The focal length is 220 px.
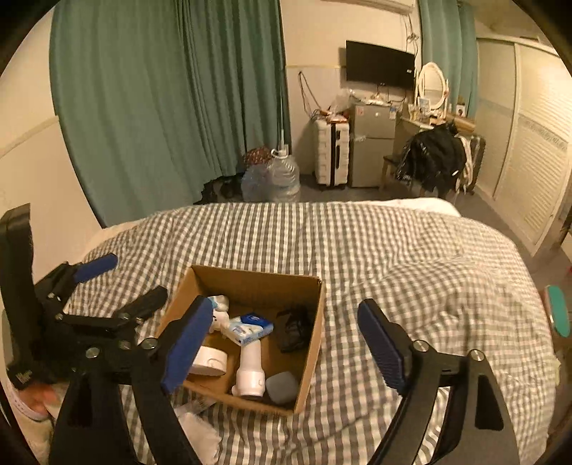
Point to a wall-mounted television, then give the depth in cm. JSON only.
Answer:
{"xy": [379, 66], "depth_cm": 146.1}

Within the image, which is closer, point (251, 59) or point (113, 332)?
point (113, 332)

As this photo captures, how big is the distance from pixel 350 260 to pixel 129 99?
1406mm

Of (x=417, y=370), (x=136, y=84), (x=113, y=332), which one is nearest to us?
(x=417, y=370)

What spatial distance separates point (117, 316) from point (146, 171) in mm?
1351

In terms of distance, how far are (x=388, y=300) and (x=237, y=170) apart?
2270mm

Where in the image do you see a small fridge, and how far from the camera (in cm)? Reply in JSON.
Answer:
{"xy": [372, 150], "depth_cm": 172.4}

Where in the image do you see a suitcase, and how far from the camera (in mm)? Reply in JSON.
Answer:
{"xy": [331, 154], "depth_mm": 1732}

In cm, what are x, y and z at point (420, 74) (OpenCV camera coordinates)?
(135.9, -166.6, 142.6)

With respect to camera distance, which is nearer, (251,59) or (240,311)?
(240,311)

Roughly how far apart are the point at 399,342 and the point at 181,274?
422 millimetres

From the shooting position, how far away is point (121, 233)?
56.4cm

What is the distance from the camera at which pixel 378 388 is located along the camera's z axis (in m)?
0.229

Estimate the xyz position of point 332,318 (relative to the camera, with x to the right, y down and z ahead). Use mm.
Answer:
(80, 134, 357)

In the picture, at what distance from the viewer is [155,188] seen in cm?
124.2

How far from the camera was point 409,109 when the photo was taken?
62.96 inches

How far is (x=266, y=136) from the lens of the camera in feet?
7.013

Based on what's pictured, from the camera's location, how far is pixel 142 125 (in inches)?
40.17

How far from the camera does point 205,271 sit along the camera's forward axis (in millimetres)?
342

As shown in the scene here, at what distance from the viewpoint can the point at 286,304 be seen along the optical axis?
355mm
